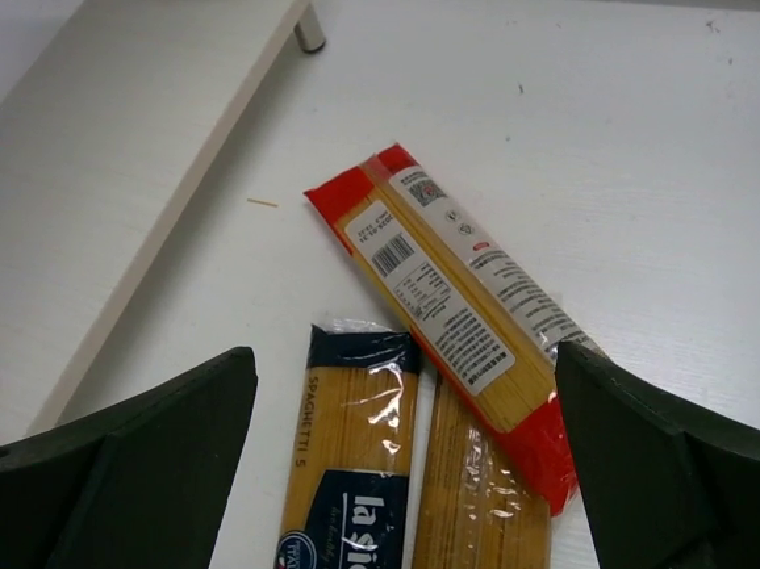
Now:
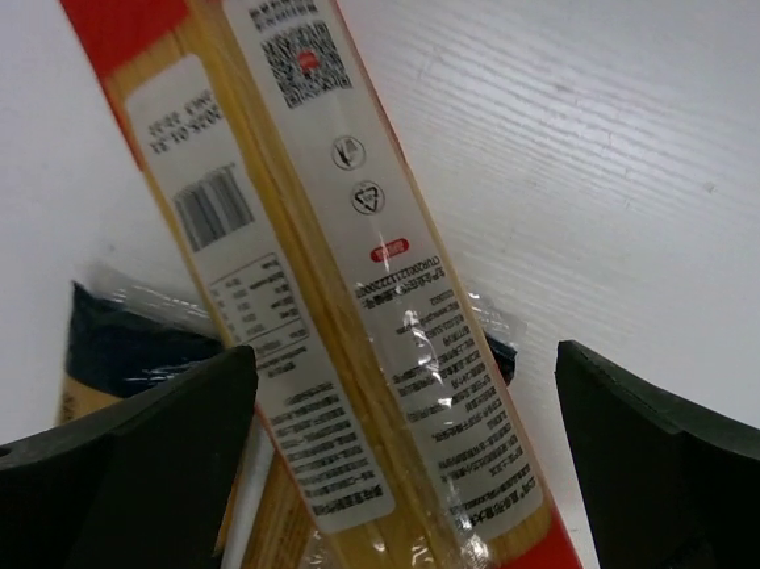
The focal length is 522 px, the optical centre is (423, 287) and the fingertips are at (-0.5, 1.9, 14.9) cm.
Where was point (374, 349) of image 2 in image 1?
[484, 285]
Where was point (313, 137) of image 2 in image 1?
[436, 213]
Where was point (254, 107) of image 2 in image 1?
[407, 209]
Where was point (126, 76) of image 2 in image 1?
[344, 219]
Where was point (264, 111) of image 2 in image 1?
[412, 209]
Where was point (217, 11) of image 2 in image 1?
[386, 183]
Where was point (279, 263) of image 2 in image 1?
[429, 265]
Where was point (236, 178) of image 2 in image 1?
[403, 237]
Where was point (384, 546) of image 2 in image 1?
[514, 384]
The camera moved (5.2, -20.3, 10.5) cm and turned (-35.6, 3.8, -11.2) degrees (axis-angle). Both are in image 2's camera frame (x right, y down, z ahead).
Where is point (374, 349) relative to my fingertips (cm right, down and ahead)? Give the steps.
Same point in image 1: (484, 285)
Lens distortion: small
Without the rotation = (484, 285) rotated by (35.6, -3.8, 11.2) degrees = (494, -73)
Shift in y = -73 - 349 = -422 px
Pixels from centre = -73 - 287 = -360 px
Depth = (focal length * move down - pixels from centre * move ahead) / shift = (522 * (-20.3) - (-360) * 10.5) / (-422) = (-10596.6 - (-3780)) / (-422) = -6816.6 / (-422) = 16.2 cm
Right of the camera = (x - centre x) * depth / focal length = (374 - 423) * 16.2 / 522 = -1.5 cm
Down from the camera = (y - centre y) * depth / focal length = (349 - 287) * 16.2 / 522 = 1.9 cm
From the fingertips = (right, down, depth) - fingertips = (-1.5, 1.9, 16.2) - (-0.5, 1.9, 14.9) = (-1.0, 0.0, 1.3) cm
Would closing now pinch that exact spot? maybe
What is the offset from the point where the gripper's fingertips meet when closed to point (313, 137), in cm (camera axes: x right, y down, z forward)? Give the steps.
Same point in image 1: (436, 213)
Lens distortion: small
Without the rotation = (436, 213) rotated by (35.6, -3.8, 11.2) degrees = (458, -206)
Shift in y = -206 - 137 = -343 px
Pixels from centre = -206 - 287 = -493 px
Depth = (focal length * move down - pixels from centre * move ahead) / shift = (522 * (-20.3) - (-493) * 10.5) / (-343) = (-10596.6 - (-5176.5)) / (-343) = -5420.1 / (-343) = 15.8 cm
Right of the camera = (x - centre x) * depth / focal length = (313 - 423) * 15.8 / 522 = -3.3 cm
Down from the camera = (y - centre y) * depth / focal length = (137 - 287) * 15.8 / 522 = -4.5 cm
From the fingertips = (right, down, depth) - fingertips = (-3.3, -4.5, 15.8) - (-0.5, 1.9, 14.9) = (-2.8, -6.4, 0.9) cm
Would closing now pinch that exact spot? no
